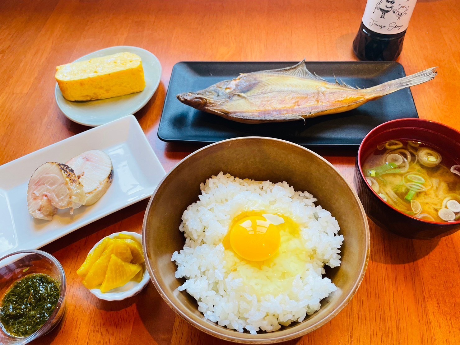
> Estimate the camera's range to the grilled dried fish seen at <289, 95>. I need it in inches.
16.3 in
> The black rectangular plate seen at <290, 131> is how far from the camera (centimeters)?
40.2 cm
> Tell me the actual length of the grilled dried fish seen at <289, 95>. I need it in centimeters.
26.0 cm
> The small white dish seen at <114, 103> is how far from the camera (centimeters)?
45.0 cm
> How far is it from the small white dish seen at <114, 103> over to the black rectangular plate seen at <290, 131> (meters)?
0.200 m
